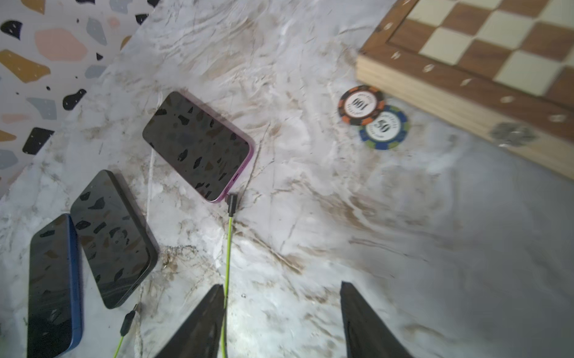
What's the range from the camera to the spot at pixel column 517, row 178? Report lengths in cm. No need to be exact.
The depth is 15 centimeters.

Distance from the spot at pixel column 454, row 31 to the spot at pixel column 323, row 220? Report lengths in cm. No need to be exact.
I get 17 centimeters.

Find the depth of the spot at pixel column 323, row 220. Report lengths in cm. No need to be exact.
Its depth is about 18 centimeters.

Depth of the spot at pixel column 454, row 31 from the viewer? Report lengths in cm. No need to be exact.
16 centimeters.

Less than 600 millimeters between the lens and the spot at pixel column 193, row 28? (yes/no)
yes

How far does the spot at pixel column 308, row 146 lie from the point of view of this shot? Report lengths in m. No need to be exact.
It's 0.20 meters away.

